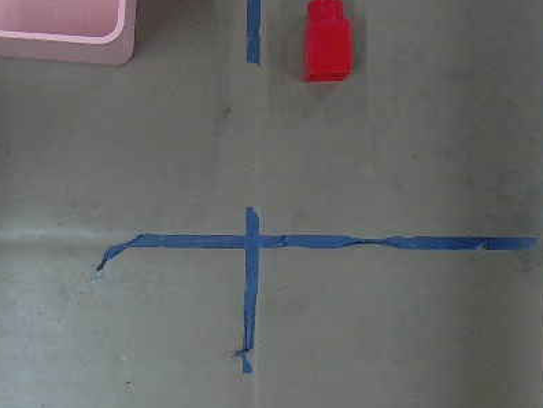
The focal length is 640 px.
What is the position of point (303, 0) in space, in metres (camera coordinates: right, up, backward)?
(0.024, 0.153, -0.493)

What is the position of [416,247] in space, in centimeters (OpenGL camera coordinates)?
(11.1, -3.4, -49.8)

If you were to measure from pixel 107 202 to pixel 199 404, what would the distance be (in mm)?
171

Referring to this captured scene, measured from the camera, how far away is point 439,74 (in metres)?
0.500

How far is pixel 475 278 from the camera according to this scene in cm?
50.2

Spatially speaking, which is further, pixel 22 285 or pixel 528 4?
pixel 528 4

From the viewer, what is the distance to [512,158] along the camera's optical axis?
0.504 metres

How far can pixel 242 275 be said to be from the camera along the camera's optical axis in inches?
19.20

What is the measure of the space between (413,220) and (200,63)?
20.1 centimetres

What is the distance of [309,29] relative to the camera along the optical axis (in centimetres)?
46.6

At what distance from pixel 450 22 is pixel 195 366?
0.327 m

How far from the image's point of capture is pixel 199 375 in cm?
48.5

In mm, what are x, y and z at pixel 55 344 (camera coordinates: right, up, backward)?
(-166, -107, -476)

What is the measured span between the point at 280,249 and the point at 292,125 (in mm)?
95

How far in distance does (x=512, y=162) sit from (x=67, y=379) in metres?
0.381

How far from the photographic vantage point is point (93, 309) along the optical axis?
479mm

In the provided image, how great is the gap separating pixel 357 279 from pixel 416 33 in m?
0.192

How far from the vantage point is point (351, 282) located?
0.494m

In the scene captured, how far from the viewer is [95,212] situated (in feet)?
1.573
